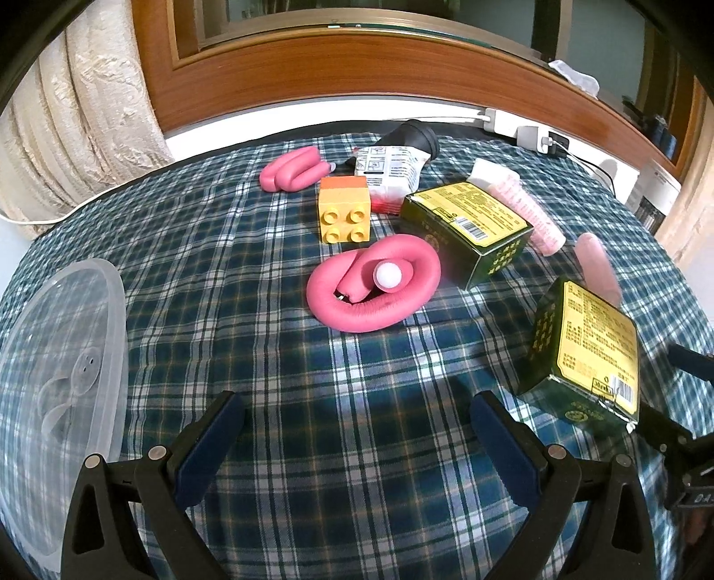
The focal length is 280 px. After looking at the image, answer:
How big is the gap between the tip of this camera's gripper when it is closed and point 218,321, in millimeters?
80

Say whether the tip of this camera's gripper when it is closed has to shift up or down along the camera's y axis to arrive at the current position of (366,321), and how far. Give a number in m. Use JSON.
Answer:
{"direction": "up", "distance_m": 0.031}

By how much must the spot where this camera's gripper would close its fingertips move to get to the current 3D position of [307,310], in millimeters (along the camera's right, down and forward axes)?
(-25, -36, 7)

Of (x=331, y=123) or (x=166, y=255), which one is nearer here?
(x=166, y=255)

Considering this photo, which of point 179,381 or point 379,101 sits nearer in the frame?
point 179,381

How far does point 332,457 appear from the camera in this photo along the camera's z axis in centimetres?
9.6

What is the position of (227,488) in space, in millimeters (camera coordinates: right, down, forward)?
(-52, 70, 84)

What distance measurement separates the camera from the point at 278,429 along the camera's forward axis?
101 millimetres

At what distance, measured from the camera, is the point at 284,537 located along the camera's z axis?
75mm

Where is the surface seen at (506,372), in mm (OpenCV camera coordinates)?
(71, 28, 116)

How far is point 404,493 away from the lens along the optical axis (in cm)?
8.7

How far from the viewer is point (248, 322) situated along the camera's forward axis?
0.132 meters

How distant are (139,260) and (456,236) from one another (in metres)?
0.229

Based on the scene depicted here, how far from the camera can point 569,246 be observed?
0.582ft

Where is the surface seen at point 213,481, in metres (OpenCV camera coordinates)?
(-0.059, 0.068, 0.085)

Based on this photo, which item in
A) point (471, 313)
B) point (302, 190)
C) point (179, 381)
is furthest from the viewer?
point (302, 190)

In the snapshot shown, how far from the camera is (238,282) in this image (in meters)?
0.148

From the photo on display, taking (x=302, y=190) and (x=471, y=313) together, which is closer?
(x=471, y=313)

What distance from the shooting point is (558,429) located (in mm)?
97

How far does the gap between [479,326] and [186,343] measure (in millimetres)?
152

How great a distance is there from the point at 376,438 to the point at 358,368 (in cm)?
3.2

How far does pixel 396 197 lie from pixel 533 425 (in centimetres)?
16.4

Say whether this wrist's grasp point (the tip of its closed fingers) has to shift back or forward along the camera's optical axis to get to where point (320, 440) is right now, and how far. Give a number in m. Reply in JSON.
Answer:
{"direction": "back", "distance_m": 0.031}

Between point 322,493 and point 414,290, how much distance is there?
9.3 centimetres

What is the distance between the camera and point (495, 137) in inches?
12.93

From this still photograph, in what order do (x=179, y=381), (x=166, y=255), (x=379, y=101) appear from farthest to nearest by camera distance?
1. (x=379, y=101)
2. (x=166, y=255)
3. (x=179, y=381)

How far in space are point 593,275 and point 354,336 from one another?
0.547 feet
